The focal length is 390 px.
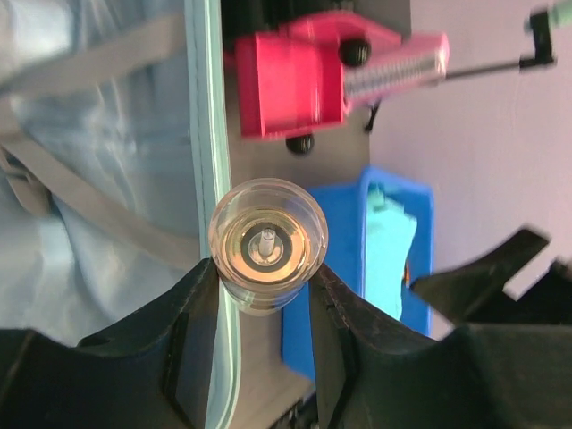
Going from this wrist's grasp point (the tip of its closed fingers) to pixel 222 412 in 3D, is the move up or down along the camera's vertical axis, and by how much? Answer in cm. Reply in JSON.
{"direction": "down", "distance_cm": 11.3}

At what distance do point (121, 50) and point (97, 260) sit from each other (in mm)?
138

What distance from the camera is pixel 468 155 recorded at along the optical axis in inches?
29.35

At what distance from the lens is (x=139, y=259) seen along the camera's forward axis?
0.260 m

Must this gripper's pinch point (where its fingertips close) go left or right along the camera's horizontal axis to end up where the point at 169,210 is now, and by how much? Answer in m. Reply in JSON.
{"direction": "left", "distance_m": 0.070}

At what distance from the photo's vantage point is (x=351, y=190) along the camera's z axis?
0.463 metres

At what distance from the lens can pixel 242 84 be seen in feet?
1.067

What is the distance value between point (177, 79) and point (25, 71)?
0.307 ft

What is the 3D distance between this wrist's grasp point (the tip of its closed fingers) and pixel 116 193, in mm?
158

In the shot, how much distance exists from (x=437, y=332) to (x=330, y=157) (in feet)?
1.333

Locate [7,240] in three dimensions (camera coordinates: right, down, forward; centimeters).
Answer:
(-16.9, 1.6, 22.4)

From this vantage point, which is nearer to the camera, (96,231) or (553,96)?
(96,231)

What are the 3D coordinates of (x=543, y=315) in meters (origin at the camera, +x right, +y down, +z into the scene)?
(0.189, 0.075, 0.290)

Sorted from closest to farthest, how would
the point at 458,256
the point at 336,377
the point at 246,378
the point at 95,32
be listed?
the point at 336,377 → the point at 95,32 → the point at 246,378 → the point at 458,256

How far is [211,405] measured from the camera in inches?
10.10

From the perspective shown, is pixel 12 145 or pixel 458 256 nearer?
pixel 12 145

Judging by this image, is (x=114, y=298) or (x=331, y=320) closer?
(x=331, y=320)

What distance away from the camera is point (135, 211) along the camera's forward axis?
264 mm

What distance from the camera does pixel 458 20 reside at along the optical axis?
72.4 cm

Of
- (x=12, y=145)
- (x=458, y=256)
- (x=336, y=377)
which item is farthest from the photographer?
(x=458, y=256)

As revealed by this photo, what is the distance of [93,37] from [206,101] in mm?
91

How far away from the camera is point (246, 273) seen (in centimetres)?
11.4

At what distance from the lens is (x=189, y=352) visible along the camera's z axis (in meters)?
0.086

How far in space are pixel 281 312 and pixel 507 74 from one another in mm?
575

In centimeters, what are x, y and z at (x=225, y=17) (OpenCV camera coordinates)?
(-4.8, -15.6, 30.3)

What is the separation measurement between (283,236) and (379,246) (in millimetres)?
545

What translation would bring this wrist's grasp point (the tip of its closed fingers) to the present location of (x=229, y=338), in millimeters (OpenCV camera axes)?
(-28, 64, 107)
